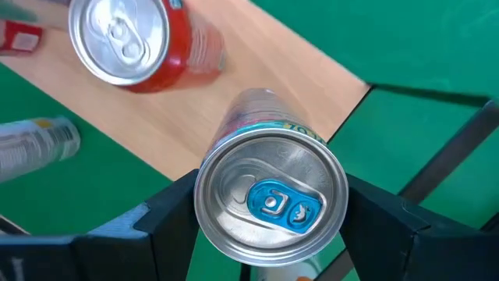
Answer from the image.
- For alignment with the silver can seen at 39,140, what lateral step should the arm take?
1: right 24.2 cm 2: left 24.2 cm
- 2: left 24.2 cm
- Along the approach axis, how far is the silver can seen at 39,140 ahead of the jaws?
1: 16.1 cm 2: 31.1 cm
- 1: 16.1 cm
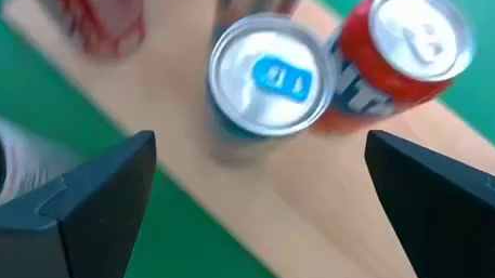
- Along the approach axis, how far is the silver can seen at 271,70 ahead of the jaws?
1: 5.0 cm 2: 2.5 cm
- 1: 5.0 cm
